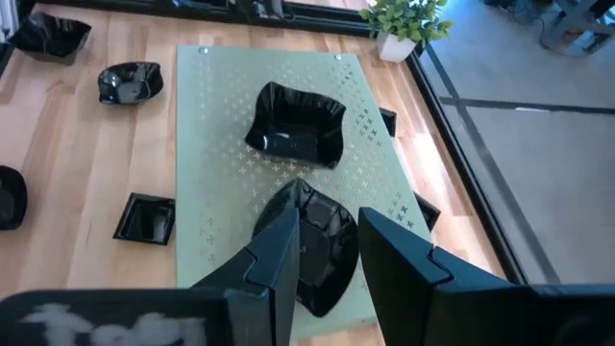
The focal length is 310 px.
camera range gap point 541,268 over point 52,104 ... 1.088 m
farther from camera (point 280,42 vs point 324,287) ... point 280,42
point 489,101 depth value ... 2.186 m
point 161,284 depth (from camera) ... 0.361 m
